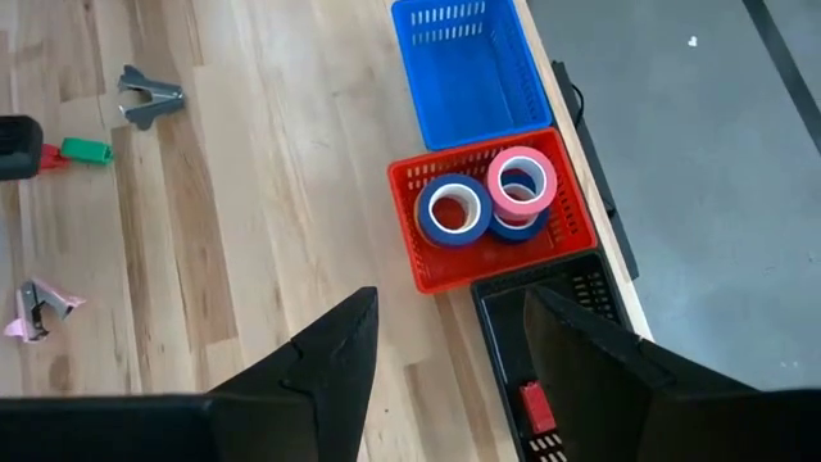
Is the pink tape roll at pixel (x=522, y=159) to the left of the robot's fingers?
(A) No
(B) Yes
A
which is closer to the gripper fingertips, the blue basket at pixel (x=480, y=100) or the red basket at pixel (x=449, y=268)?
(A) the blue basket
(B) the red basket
B
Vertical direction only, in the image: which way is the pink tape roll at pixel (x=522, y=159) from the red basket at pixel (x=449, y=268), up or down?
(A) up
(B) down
A
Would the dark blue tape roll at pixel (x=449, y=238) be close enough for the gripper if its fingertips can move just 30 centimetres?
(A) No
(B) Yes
B
